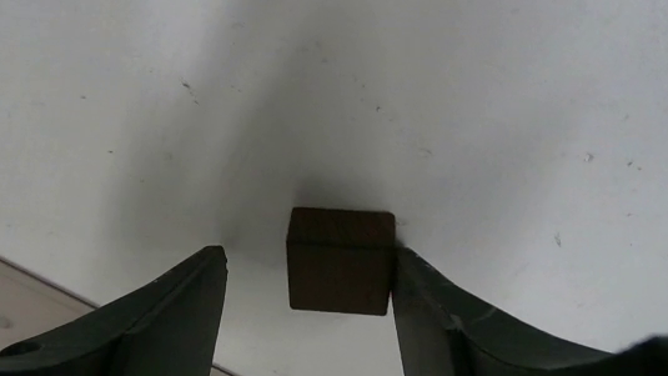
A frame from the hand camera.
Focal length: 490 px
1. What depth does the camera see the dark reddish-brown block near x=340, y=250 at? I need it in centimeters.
approx. 13.2 centimeters
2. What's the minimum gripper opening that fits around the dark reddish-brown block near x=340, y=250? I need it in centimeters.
approx. 2.9 centimeters
